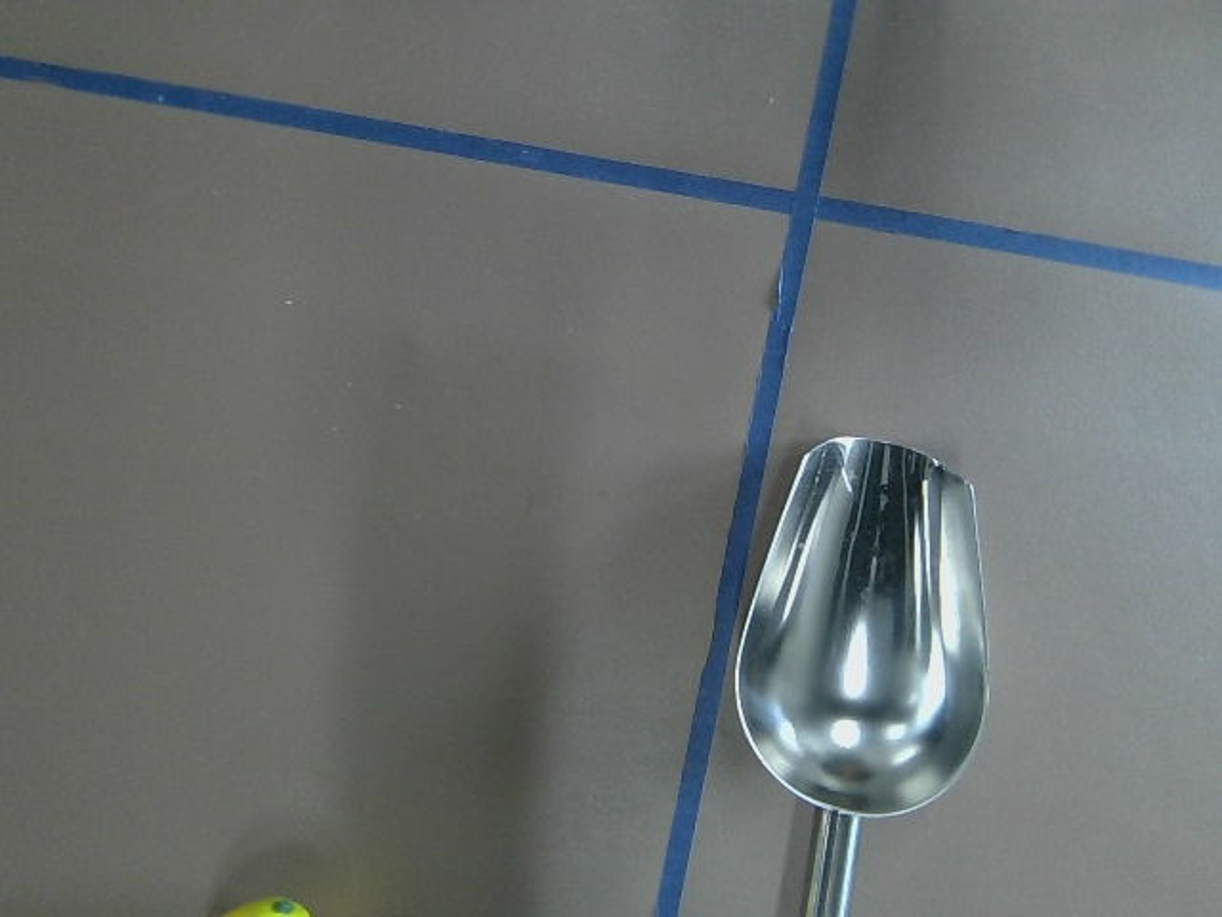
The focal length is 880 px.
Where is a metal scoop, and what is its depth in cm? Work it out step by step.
Location: (860, 677)
Endpoints: (736, 677), (986, 677)
Span in pixels = 986 − 736 = 250 px
Physical span ≈ 10.1 cm
Distance from the camera = focal length × physical span / span in pixels = 880 × 10.1 / 250 = 35.6 cm
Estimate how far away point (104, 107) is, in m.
0.391
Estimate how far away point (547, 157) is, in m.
0.384
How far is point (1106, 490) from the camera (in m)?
0.379
